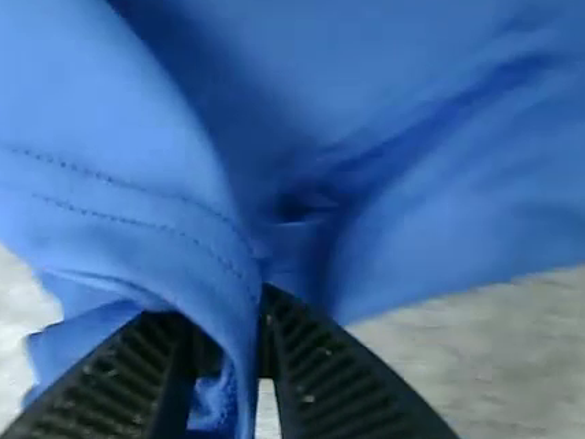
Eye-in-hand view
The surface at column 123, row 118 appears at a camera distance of 0.121 m.
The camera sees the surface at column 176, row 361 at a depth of 0.105 m.
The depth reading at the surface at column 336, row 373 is 0.099 m.
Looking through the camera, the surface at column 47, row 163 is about 0.120 m away.
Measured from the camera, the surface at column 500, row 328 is 0.236 m away.
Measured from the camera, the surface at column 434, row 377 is 0.247 m away.
